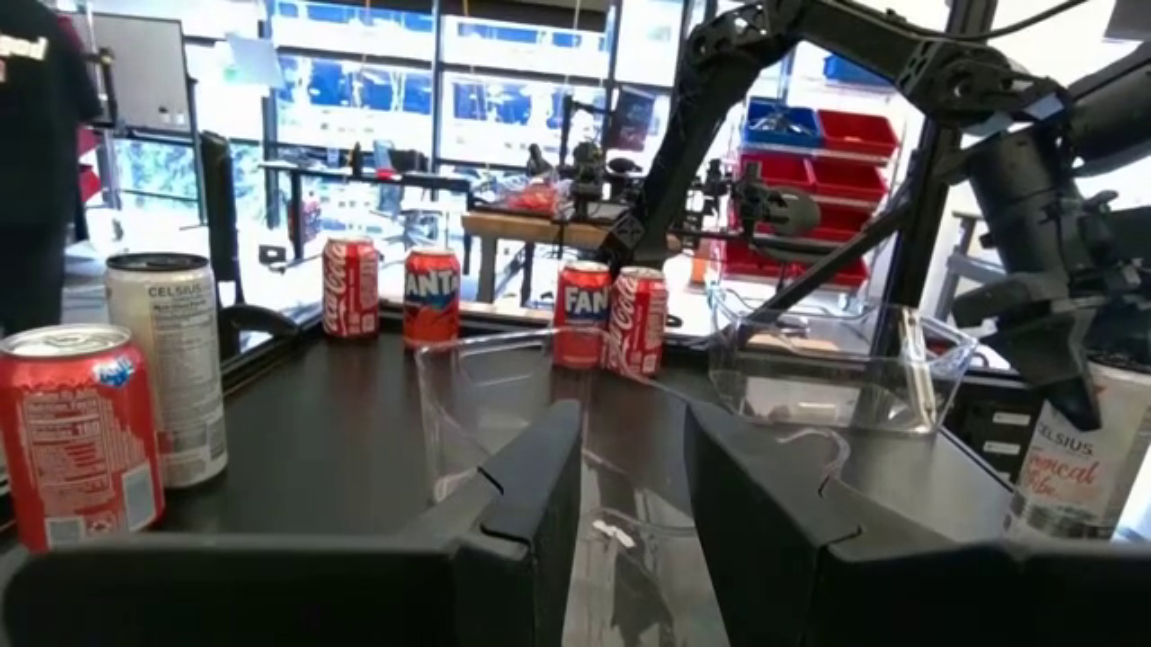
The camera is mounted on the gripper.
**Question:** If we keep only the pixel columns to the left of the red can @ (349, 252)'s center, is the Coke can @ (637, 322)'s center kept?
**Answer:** no

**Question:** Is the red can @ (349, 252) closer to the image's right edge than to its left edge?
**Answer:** no

